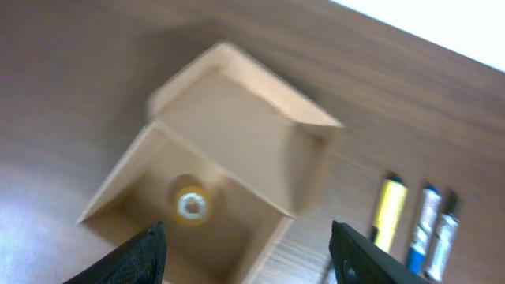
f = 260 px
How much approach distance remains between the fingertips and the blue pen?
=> 25.1 centimeters
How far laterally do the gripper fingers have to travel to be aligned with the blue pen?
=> Right by 28.0 centimeters
